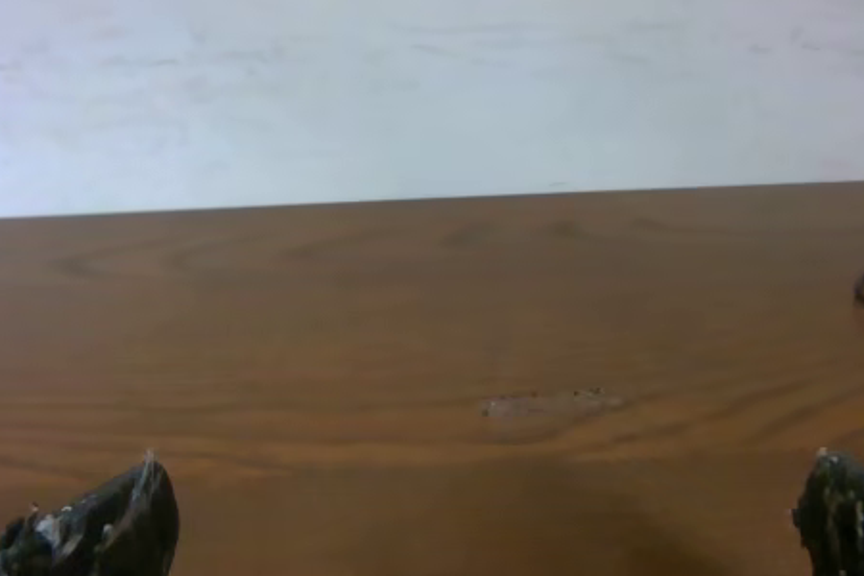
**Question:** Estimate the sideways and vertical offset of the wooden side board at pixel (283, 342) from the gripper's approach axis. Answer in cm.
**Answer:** 13.2 to the left / 13.0 down

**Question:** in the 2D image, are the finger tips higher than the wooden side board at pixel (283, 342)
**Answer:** no

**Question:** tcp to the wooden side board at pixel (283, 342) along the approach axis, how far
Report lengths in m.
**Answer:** 0.297

